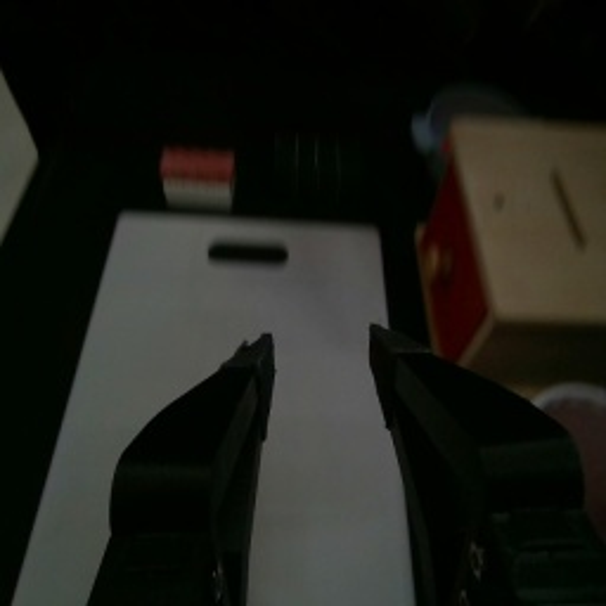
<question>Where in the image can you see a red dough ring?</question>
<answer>Not in this picture.</answer>
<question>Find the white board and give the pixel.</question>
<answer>(169, 356)</answer>
